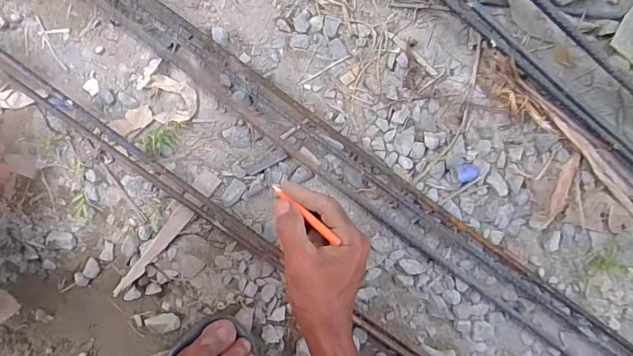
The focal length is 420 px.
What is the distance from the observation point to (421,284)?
548 millimetres

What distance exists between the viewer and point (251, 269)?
52.4 centimetres

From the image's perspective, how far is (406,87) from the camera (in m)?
0.511

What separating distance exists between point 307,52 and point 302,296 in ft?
0.896

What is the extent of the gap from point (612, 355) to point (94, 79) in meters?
0.718

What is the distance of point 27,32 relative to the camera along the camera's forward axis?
17.30 inches

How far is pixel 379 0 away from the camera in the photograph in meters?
0.488

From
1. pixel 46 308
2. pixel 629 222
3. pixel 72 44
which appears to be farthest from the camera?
pixel 629 222

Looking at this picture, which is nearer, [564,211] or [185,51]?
[185,51]

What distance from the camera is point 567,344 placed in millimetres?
575

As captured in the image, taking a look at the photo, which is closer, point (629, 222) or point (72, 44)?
point (72, 44)

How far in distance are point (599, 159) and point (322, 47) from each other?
35.1 cm

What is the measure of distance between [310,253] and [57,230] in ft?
1.062

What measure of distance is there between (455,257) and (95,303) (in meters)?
0.450

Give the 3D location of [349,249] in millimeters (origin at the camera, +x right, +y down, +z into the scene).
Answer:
(27, 62, 385)

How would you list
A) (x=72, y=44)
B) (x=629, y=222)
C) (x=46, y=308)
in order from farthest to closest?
1. (x=629, y=222)
2. (x=46, y=308)
3. (x=72, y=44)

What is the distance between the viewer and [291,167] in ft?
1.674

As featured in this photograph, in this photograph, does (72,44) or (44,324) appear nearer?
(72,44)

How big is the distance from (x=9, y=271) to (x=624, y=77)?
2.495 ft

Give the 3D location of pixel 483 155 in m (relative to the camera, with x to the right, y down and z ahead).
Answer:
(0.199, -0.028, 0.536)

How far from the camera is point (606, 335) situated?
579 mm

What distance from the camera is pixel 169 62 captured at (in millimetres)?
461

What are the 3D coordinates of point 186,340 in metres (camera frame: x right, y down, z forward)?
(-0.160, 0.198, 0.513)
